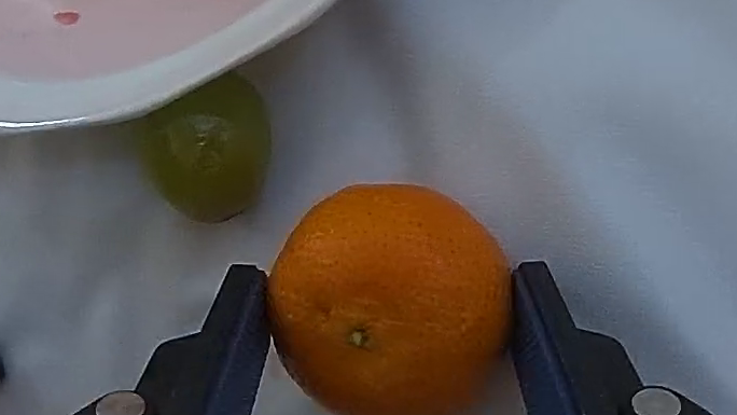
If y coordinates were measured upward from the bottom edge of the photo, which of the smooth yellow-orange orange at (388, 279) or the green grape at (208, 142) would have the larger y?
the green grape

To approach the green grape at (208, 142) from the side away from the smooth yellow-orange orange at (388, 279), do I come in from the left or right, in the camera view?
left

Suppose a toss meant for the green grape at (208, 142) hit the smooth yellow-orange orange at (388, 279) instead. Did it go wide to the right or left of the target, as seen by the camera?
right

